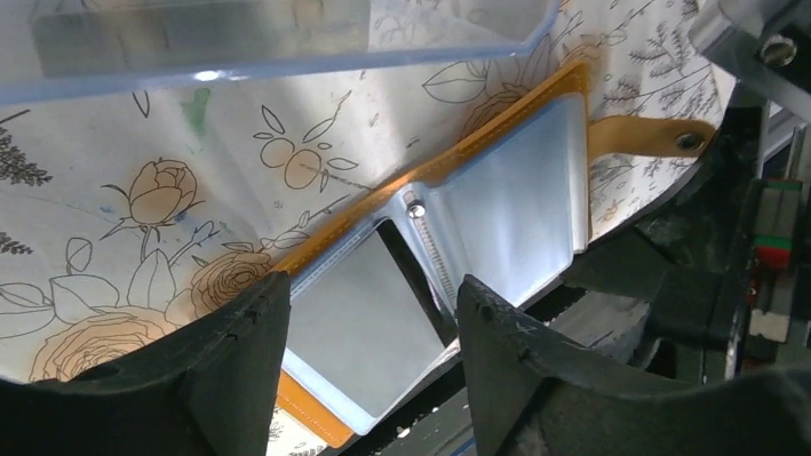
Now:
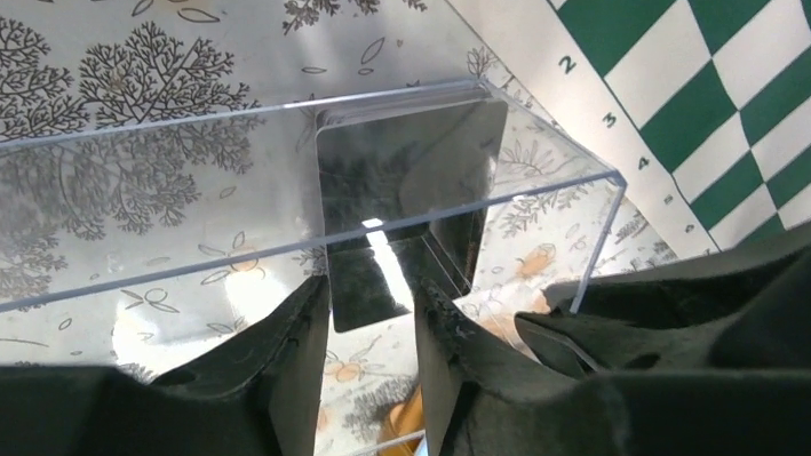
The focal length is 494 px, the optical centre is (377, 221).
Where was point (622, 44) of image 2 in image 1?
out of view
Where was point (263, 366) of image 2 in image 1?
on the gripper
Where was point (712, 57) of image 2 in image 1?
out of view
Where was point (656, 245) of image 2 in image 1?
[684, 2]
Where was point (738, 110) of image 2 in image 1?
out of view
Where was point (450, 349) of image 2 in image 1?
on the gripper
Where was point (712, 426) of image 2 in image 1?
on the gripper
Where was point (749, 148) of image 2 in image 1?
out of view
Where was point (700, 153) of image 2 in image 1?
out of view
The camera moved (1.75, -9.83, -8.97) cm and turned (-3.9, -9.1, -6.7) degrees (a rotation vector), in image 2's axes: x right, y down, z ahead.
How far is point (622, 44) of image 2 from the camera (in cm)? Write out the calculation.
In image 1: out of view, so can't triangulate
Depth ≈ 17.0 cm
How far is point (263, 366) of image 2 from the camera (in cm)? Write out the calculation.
In image 1: it moves with the camera, so can't triangulate
Depth ≈ 7.8 cm
